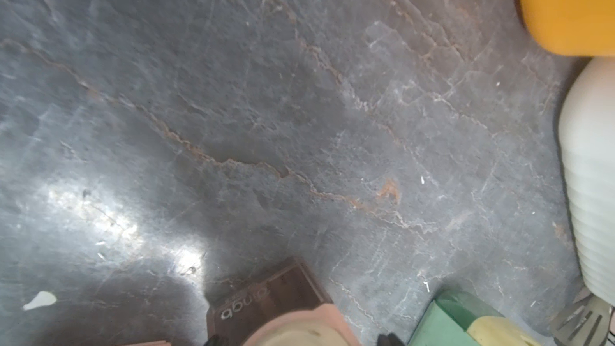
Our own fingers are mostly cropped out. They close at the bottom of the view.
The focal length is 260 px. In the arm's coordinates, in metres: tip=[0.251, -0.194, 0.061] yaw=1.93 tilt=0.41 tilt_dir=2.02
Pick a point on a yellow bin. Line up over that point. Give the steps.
Yellow bin: pixel (596, 7)
Going straight down, the gripper lands at: (300, 344)
Error right in the image: about 0.142 m
Error up in the image: about 0.108 m
Image right, in the arm's axes = (cos(yaw), sin(yaw)) = (cos(1.93), sin(1.93)) = (-0.352, 0.936)
Image up, in the arm's axes = (-sin(yaw), cos(yaw)) = (-0.936, -0.352)
Move = error right * image right + error up * image up = 0.142 * (-0.352, 0.936) + 0.108 * (-0.936, -0.352) = (-0.151, 0.095) m
Target = tip + move = (0.251, -0.194) + (-0.151, 0.095) = (0.100, -0.099) m
Distance to move = sqrt((-0.151)^2 + 0.095^2) = 0.178 m
Lined up already (within 0.02 m)? 0.178 >= 0.02, so no
